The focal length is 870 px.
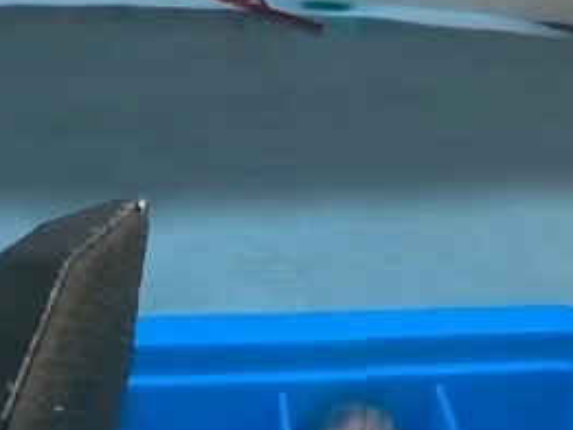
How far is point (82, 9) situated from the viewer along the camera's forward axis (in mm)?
661

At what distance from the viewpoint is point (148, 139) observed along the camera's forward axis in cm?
48.9

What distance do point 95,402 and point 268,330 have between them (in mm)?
187

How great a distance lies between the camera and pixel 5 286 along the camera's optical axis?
0.258 feet

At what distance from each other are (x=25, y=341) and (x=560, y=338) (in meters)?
0.23

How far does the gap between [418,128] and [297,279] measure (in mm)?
175

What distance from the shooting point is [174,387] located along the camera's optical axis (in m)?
0.26

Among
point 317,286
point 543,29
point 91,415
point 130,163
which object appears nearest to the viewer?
point 91,415

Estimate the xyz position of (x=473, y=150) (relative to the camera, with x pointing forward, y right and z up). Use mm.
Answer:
(498, 108, 37)

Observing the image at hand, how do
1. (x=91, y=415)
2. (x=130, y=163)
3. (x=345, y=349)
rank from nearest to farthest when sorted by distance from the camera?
(x=91, y=415), (x=345, y=349), (x=130, y=163)

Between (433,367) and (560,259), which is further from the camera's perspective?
(560,259)

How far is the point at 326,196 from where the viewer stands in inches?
17.58

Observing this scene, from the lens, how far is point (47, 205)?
428 millimetres

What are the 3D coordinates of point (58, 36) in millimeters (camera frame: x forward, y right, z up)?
(615, -162, 128)

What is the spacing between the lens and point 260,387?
263 millimetres

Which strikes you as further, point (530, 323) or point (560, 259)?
point (560, 259)

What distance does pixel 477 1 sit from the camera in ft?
2.15

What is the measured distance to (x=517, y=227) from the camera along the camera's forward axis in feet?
1.41

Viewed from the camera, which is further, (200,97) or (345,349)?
(200,97)

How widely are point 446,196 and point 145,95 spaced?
0.20 meters

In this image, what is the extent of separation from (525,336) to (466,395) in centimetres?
2.6

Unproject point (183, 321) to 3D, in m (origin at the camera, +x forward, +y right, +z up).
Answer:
(0.271, -0.031, -0.033)

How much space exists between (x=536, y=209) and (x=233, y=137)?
17.1 centimetres
